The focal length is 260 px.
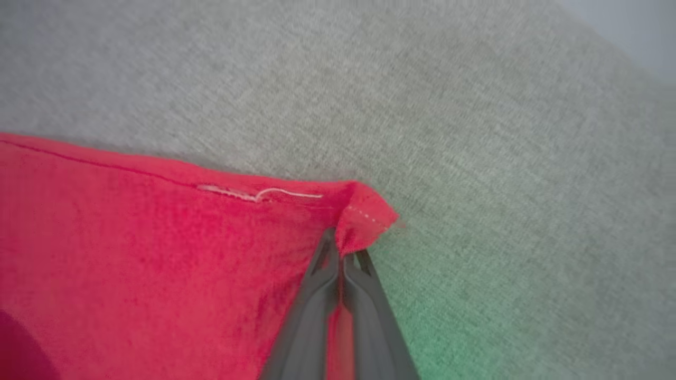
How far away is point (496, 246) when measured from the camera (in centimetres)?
8.9

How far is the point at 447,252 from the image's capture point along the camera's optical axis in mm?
90

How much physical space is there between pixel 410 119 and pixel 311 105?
3.7 centimetres

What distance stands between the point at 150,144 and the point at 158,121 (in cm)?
1.0

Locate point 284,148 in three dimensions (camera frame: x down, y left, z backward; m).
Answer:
(-0.023, 0.020, -0.098)

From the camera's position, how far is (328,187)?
3.73 inches

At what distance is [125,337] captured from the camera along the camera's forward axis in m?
0.092

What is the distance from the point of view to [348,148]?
0.316ft

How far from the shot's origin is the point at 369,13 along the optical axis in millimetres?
106

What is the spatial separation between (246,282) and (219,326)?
0.018 m

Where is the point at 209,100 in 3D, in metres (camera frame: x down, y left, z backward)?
(-0.043, 0.051, -0.102)

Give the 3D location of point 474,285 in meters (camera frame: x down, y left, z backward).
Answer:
(0.026, -0.046, -0.088)

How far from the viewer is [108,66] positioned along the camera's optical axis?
10.8cm

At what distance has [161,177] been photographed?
3.81 inches

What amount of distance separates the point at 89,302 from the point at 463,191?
143 mm

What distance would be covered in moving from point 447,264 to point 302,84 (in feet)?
0.281

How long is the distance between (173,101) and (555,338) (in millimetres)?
166

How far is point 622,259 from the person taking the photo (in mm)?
87
